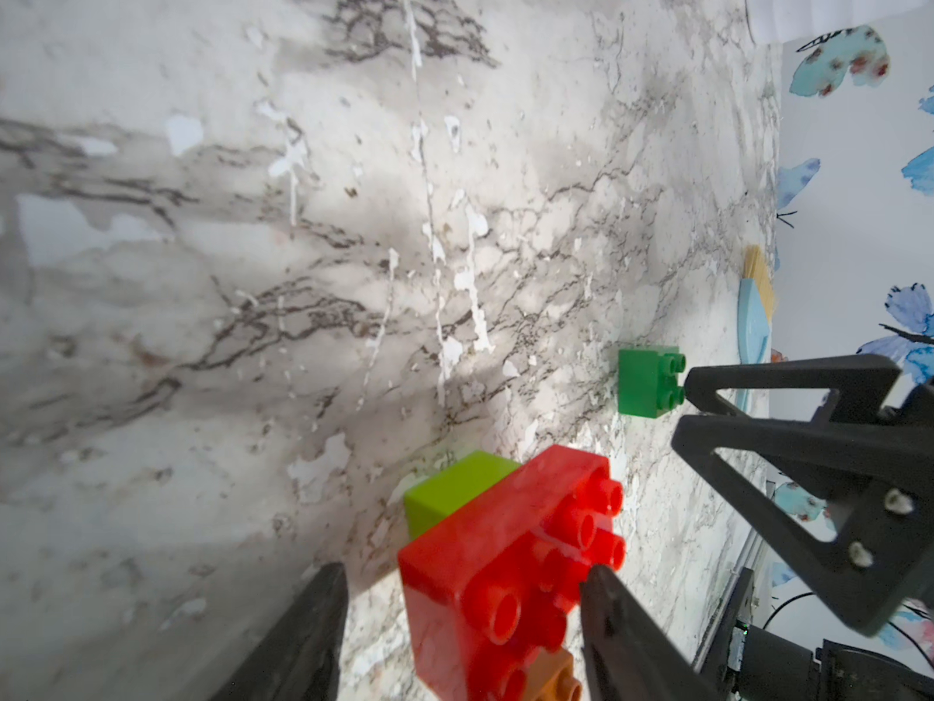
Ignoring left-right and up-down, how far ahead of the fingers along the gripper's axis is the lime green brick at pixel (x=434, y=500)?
Close to 1.4 cm.
